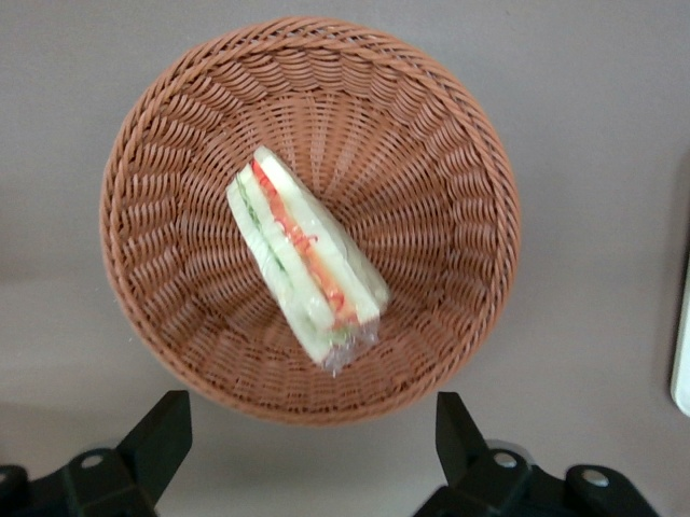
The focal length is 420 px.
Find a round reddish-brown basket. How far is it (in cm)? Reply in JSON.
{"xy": [377, 128], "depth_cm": 30.7}
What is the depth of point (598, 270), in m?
0.358
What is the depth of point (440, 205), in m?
0.325
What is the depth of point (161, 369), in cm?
38.5
